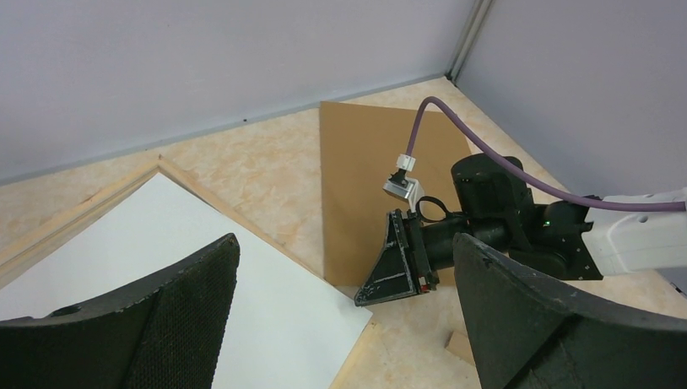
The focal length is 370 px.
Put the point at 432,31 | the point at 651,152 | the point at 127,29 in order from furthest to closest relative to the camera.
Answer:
1. the point at 432,31
2. the point at 651,152
3. the point at 127,29

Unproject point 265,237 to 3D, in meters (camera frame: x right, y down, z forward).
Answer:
(-0.117, 0.065, 0.549)

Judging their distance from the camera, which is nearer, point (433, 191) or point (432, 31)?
point (433, 191)

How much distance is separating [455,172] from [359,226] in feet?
0.74

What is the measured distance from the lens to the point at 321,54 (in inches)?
27.49

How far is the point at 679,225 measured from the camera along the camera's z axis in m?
0.28

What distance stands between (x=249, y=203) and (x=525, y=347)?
53.1 cm

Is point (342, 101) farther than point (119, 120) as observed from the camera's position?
Yes

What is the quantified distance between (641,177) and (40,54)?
96.3 cm

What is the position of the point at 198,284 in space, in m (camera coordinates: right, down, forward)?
(-0.043, 0.027, 0.107)

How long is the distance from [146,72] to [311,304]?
0.42 m

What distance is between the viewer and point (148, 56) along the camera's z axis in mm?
535

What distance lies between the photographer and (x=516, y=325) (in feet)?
0.30

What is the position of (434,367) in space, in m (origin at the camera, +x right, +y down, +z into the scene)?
(0.118, 0.225, 0.470)

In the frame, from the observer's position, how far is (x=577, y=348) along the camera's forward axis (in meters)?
0.07

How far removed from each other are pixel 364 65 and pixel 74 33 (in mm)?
502

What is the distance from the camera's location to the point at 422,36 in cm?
80.4

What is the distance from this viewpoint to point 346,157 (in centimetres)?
67.7

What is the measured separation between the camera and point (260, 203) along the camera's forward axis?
0.58 meters

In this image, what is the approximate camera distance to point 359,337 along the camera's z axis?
0.48 m

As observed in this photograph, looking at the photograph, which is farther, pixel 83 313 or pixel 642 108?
pixel 642 108

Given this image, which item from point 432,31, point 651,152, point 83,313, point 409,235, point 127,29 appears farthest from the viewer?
point 432,31

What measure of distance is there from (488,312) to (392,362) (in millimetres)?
399
